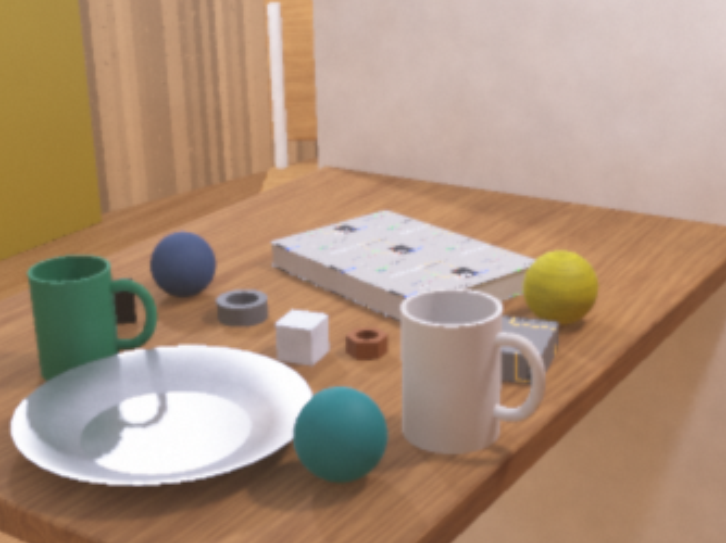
Q1. Need depth of the book at pixel x=396, y=261 from the camera. Reply in plain English.
A1. From the lens, the book at pixel x=396, y=261 is about 118.6 cm away.

Q2. Check whether the distance from the camera to the ball at pixel x=561, y=287 exceeds 200 cm. Return a boolean.
A2. False

Q3. What's the distance from my viewpoint to the mug at pixel x=81, y=311? Reply in plain English.
A3. From where the picture was taken, the mug at pixel x=81, y=311 is about 97.5 cm away.

Q4. Based on this photo, what's the distance between the mug at pixel x=81, y=311 and the spot at pixel x=346, y=170? Reply in plain English.
A4. The distance of the mug at pixel x=81, y=311 from the spot at pixel x=346, y=170 is about 68.5 cm.

